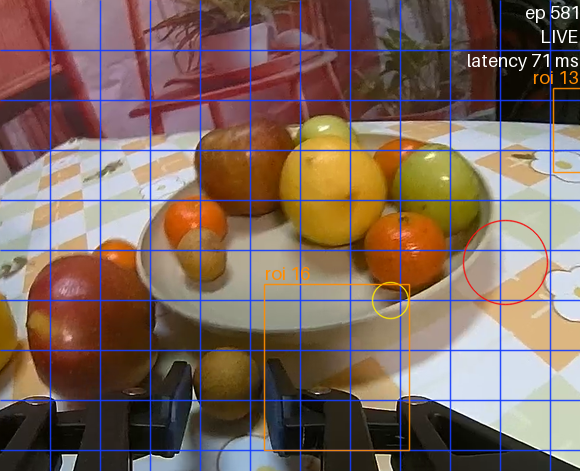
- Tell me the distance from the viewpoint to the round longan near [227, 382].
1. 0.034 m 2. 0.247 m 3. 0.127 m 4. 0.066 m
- 3
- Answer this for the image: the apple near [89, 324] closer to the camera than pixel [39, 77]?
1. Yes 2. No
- 1
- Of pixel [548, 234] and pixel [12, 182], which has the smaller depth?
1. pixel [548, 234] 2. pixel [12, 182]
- 1
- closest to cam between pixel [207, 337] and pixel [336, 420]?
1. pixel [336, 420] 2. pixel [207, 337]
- 1
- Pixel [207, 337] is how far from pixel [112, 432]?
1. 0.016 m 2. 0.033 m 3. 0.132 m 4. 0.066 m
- 3
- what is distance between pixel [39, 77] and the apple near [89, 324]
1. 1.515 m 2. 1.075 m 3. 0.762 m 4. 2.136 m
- 3
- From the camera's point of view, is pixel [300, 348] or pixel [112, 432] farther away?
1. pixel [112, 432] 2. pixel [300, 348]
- 2
